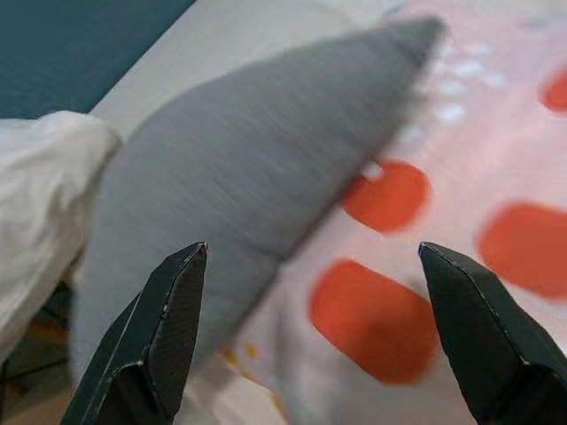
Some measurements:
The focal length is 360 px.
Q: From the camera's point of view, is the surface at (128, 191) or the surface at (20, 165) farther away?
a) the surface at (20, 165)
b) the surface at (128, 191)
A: a) the surface at (20, 165)
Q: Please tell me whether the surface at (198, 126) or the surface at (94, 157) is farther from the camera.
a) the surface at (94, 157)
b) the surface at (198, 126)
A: a) the surface at (94, 157)
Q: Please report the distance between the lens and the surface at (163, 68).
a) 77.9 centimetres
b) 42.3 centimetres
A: a) 77.9 centimetres
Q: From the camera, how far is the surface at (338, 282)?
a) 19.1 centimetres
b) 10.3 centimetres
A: a) 19.1 centimetres
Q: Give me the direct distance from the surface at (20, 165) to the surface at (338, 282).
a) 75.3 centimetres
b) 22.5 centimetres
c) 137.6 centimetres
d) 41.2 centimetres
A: d) 41.2 centimetres
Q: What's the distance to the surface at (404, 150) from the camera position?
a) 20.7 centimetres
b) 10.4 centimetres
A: a) 20.7 centimetres
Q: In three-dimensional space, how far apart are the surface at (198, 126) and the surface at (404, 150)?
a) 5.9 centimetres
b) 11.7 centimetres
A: b) 11.7 centimetres
